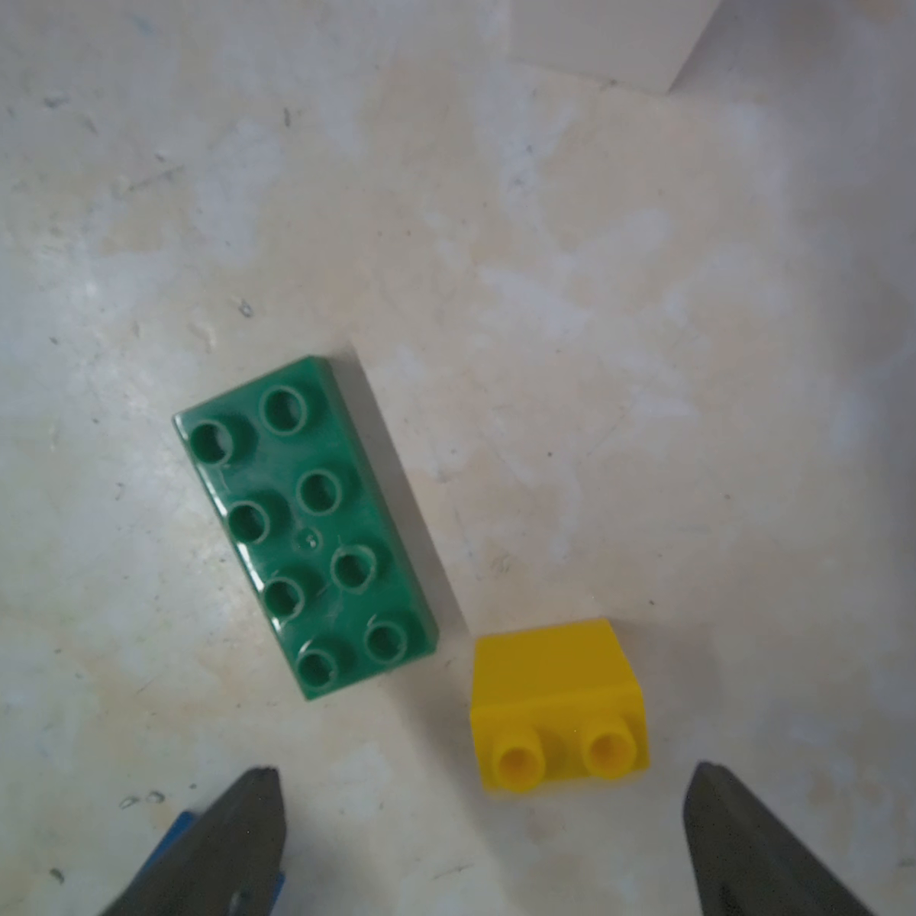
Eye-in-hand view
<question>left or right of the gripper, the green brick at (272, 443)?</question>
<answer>Left</answer>
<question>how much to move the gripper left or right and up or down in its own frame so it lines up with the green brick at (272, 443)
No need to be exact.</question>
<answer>0.04 m left, 0.05 m up</answer>
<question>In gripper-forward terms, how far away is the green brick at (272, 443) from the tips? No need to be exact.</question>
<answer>0.03 m</answer>
